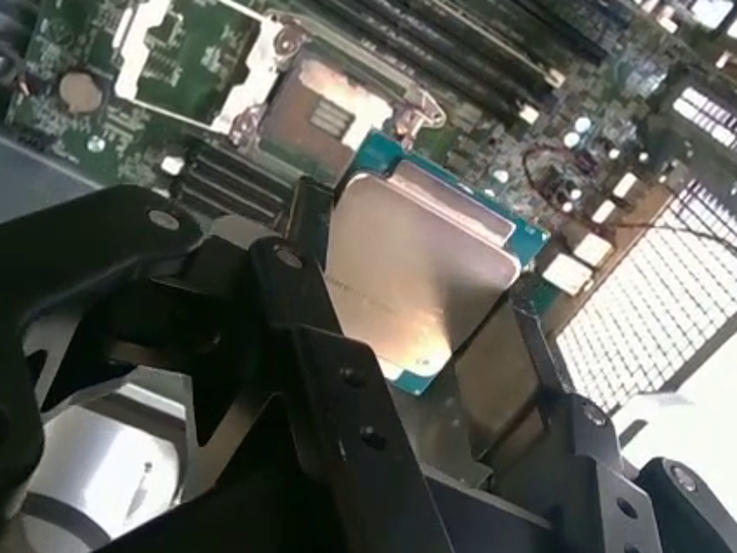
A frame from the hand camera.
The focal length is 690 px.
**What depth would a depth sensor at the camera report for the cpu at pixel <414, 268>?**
approximately 5.5 inches

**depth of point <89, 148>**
approximately 14.3 inches

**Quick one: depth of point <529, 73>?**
approximately 13.2 inches

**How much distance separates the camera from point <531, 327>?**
approximately 5.5 inches

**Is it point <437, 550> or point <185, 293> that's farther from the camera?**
point <185, 293>

